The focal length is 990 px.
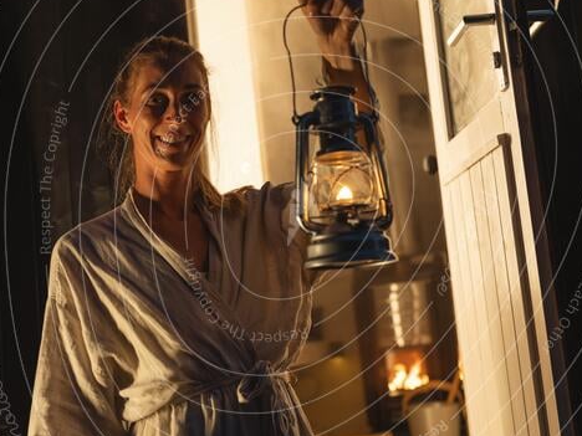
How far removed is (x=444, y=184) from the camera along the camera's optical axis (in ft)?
6.47

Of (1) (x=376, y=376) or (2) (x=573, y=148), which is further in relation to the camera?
(1) (x=376, y=376)

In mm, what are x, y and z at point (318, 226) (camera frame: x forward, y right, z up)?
(1550, 44, -14)

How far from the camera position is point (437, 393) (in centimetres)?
277

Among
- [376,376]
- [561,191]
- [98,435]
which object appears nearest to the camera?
[98,435]

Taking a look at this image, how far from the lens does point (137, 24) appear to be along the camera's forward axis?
1889 mm

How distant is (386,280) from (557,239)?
168 cm

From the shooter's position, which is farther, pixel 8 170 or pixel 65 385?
pixel 8 170

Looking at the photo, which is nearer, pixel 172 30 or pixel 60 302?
pixel 60 302

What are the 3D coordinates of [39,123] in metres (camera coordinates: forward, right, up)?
(1.87, -0.47, 0.18)

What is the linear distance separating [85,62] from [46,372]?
0.62 meters

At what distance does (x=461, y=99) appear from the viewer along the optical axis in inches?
74.6

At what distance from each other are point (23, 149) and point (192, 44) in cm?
38

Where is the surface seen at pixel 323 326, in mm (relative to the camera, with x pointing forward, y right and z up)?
(2810, 94, -308)

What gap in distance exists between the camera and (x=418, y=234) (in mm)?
3350

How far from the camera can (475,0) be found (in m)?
1.72

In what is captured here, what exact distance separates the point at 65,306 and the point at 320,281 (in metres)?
0.43

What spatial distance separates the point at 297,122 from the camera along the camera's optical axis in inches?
60.7

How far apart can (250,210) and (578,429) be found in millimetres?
691

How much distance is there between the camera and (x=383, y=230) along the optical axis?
1.57 m

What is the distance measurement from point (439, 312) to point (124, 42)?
1.48 metres

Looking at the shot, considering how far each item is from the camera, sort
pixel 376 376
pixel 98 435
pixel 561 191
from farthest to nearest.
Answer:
pixel 376 376 > pixel 561 191 > pixel 98 435

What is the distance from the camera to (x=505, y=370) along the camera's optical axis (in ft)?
5.55
